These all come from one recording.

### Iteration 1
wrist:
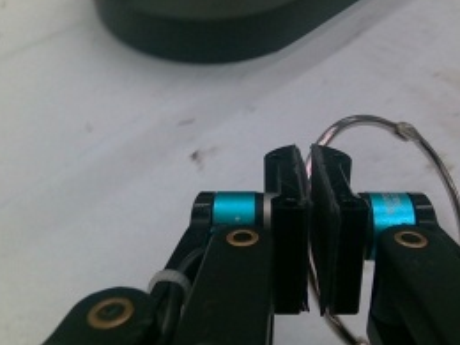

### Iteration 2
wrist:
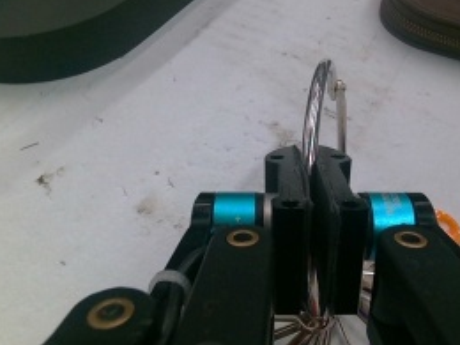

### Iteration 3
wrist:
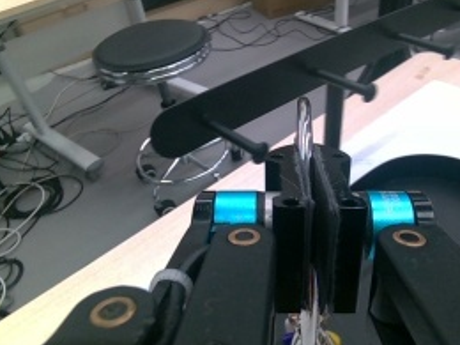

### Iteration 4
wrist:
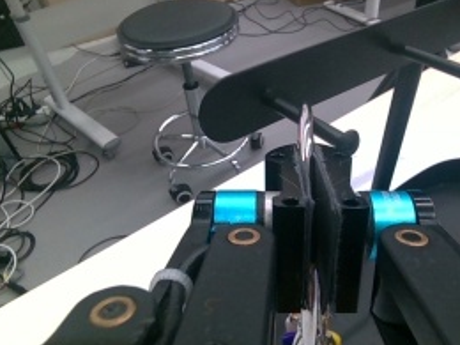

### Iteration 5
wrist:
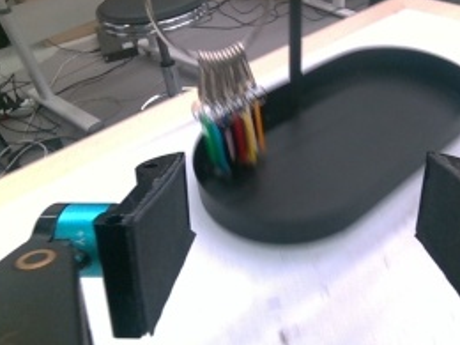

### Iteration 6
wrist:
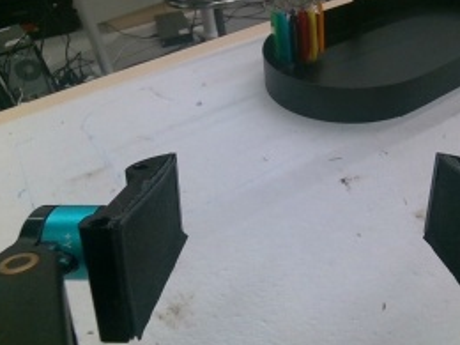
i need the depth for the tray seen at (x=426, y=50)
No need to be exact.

14 in

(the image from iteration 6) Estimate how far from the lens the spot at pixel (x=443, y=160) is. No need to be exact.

4 in

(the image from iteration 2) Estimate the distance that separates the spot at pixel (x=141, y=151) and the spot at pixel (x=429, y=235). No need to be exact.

6 in

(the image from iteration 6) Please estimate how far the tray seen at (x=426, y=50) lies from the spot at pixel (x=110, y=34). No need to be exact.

91 in

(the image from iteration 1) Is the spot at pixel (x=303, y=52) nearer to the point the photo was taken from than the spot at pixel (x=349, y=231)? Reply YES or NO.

NO

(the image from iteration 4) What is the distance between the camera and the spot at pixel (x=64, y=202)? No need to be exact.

52 in

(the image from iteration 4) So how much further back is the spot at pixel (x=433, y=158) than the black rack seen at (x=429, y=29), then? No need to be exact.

8 in

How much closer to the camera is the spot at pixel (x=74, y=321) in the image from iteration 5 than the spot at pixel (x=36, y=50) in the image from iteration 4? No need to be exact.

55 in

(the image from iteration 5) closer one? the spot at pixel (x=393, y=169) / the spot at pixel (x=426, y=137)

the spot at pixel (x=393, y=169)

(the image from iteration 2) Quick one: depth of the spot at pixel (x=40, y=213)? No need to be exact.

7 in

